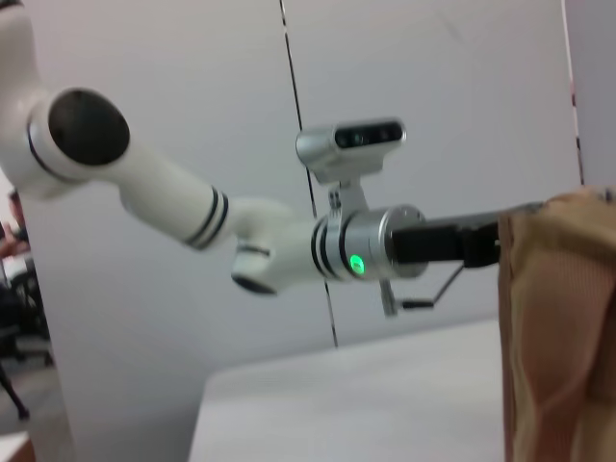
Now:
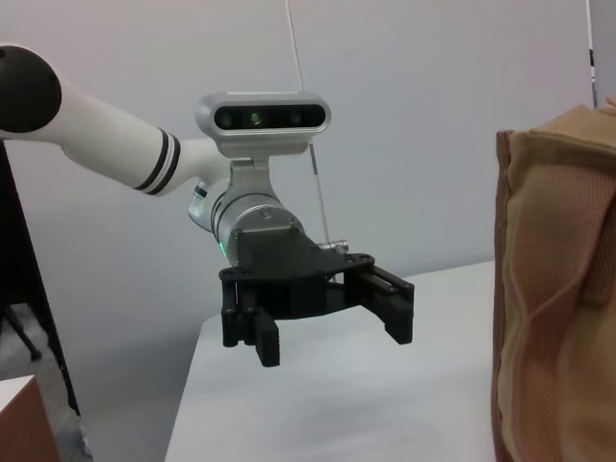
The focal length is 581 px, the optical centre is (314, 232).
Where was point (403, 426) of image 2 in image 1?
out of view
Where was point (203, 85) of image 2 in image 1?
[215, 151]
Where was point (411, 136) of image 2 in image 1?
[411, 200]
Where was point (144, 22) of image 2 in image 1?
[162, 93]
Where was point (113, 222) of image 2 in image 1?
[122, 280]
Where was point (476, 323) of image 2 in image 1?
[478, 384]
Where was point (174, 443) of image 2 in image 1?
out of view
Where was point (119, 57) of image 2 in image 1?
[137, 124]
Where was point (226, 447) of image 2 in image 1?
out of view
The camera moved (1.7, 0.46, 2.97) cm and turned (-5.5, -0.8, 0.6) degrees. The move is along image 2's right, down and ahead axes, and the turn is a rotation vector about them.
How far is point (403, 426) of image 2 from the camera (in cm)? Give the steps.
Same point in image 1: out of view, so can't triangulate
Estimated depth ~ 49.7 cm
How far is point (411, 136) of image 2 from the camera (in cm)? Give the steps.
Same point in image 1: (411, 200)
Lens distortion: small
With the camera's turn undone = (411, 200) rotated by (5.5, 0.8, -0.6) degrees = (420, 142)
Disparity in x = 420 - 411 = 9 px, too small to triangulate
Estimated depth ~ 83.4 cm
